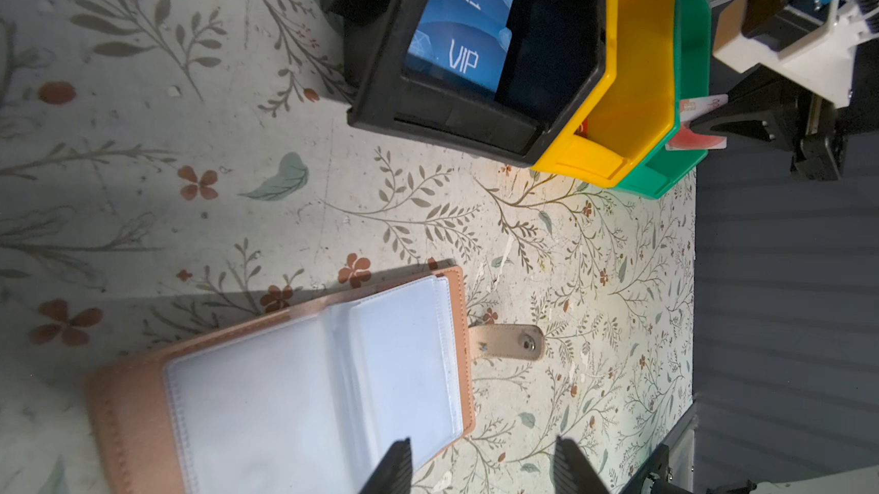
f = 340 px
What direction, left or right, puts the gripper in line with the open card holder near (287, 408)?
Left, no doubt.
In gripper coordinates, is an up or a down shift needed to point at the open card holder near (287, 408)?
Move down.
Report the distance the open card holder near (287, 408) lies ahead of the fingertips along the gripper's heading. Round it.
Approximately 4cm.
